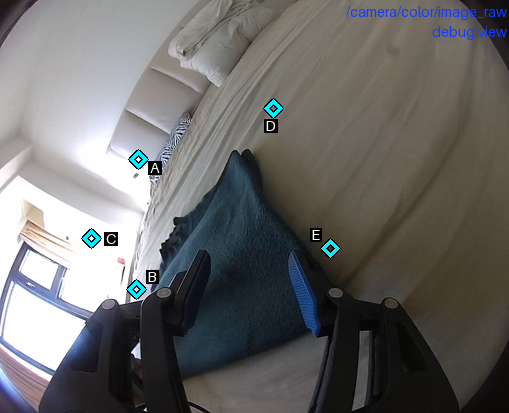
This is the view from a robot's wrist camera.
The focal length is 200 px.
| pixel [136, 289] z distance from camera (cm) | 71.8 |
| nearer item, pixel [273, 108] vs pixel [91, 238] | pixel [273, 108] |
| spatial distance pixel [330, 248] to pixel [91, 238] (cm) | 271.4 |
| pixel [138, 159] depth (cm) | 169.7 |
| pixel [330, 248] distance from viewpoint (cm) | 12.8 |
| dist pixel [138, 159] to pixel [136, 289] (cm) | 141.3 |
